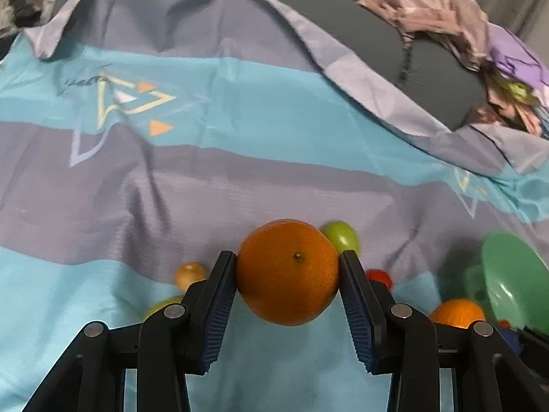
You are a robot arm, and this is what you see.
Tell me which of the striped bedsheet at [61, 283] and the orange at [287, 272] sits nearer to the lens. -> The orange
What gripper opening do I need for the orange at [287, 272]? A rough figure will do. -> Around 4 cm
